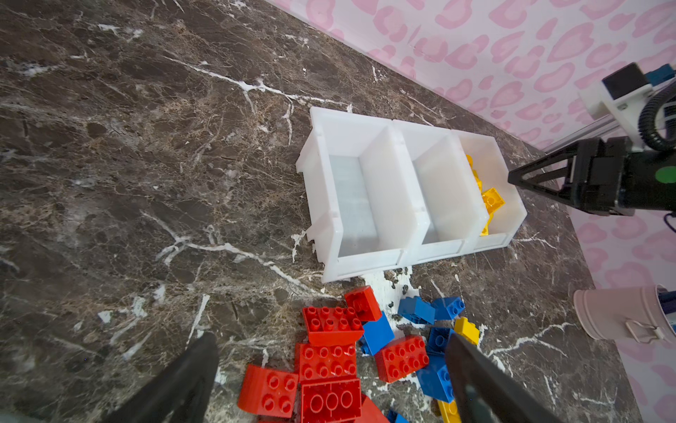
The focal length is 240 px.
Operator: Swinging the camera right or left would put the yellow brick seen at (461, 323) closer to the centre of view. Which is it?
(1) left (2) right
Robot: (2) right
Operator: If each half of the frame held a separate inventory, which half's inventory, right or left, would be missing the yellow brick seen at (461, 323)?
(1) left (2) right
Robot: (1) left
